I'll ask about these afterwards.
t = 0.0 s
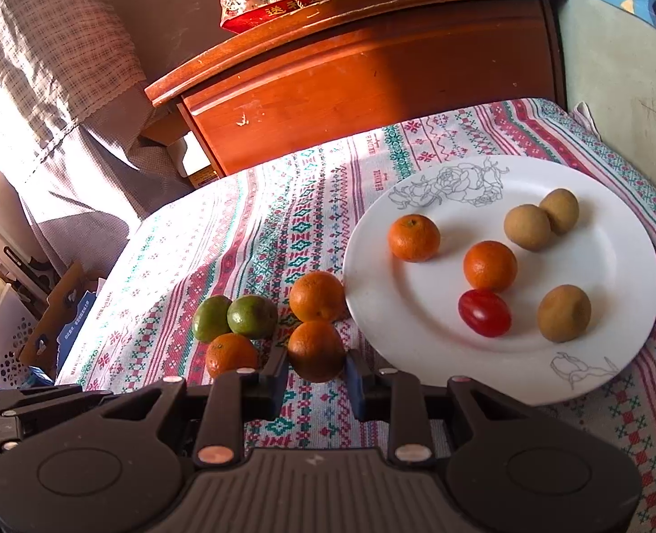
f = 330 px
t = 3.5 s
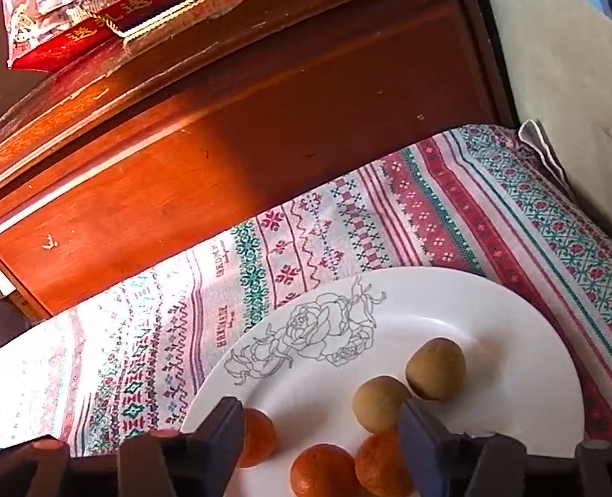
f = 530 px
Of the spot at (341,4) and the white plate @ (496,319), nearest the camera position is the white plate @ (496,319).
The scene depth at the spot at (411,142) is 15.5 in.
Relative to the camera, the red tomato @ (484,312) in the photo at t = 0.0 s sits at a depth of 5.8 in.
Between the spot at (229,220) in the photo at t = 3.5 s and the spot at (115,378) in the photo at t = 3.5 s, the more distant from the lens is the spot at (229,220) in the photo at t = 3.5 s.
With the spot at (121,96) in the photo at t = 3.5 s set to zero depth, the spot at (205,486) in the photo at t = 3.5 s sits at -9.6 in.
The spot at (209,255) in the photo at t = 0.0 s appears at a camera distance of 12.3 in.
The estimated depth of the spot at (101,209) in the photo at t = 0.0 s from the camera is 20.1 in.
